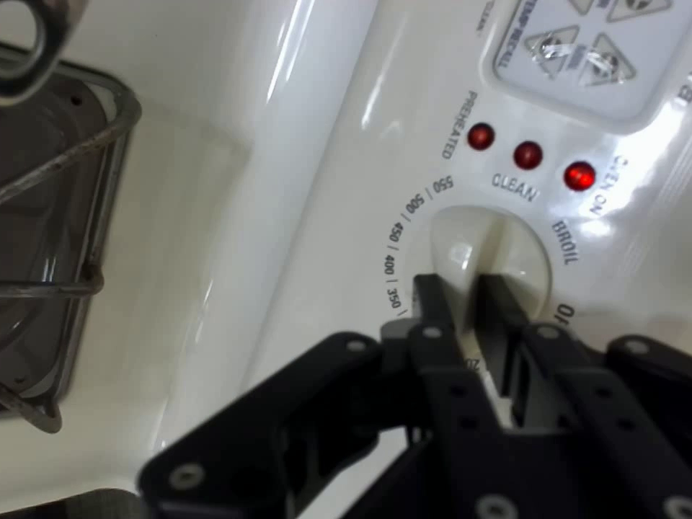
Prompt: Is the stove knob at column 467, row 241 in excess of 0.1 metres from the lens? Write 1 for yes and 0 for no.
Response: 1

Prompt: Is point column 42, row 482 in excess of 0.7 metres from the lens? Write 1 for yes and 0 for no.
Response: 0

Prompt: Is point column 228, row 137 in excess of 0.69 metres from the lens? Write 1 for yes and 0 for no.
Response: 0

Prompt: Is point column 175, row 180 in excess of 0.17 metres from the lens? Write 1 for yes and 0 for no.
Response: 1

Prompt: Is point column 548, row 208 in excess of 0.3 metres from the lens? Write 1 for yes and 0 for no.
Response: 0

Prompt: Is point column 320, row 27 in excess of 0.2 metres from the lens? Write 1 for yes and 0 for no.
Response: 1

